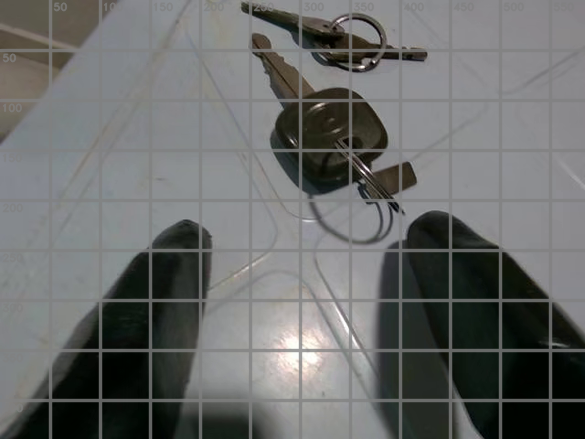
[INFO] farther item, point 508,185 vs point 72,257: point 508,185
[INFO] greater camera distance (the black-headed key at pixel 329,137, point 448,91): point 448,91
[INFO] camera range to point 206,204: 11.0 centimeters
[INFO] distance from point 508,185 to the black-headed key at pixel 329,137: 6.7 centimeters
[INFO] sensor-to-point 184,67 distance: 13.4 centimeters
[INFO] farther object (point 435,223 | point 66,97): point 66,97
